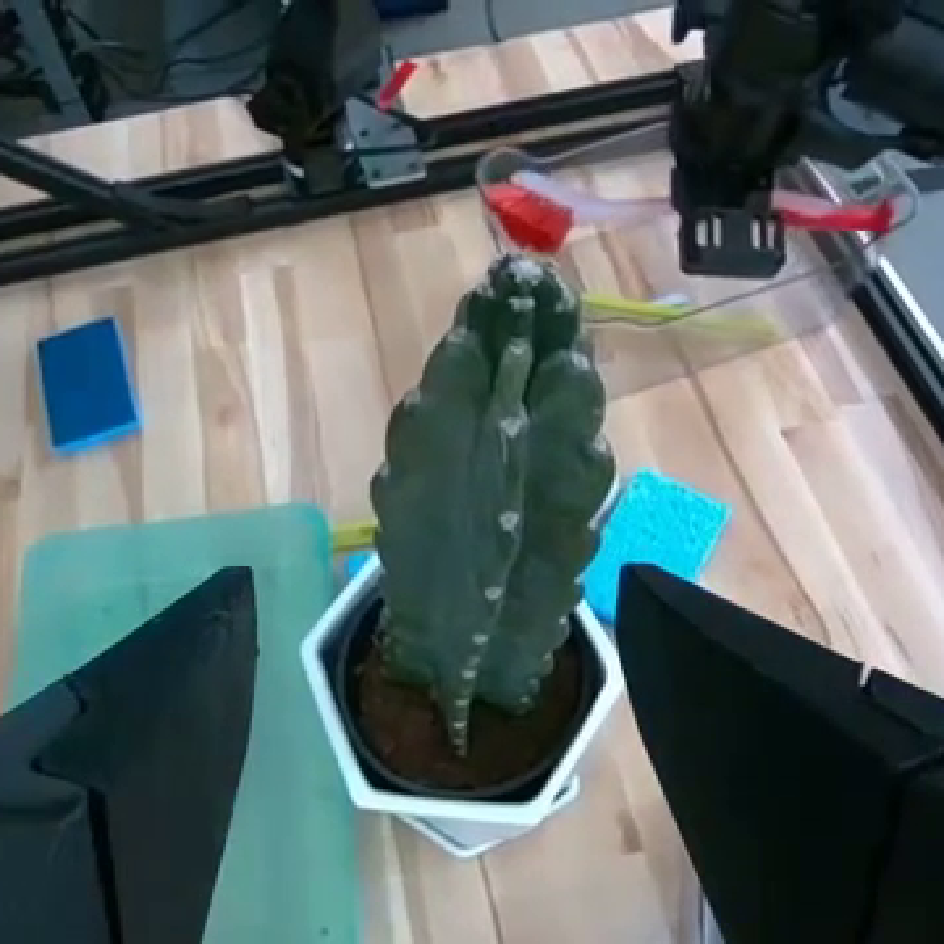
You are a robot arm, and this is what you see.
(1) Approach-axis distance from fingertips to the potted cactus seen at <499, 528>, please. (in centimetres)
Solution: The along-axis distance from the fingertips to the potted cactus seen at <499, 528> works out to 10.6 centimeters.
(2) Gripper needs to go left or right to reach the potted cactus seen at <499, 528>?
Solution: Measured against the claw, the potted cactus seen at <499, 528> lies right.
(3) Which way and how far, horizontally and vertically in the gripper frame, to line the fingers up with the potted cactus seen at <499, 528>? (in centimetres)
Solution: The in-plane displacement from the gripper axis to the potted cactus seen at <499, 528> amounts to 2.1 centimeters right and 3.8 centimeters down.
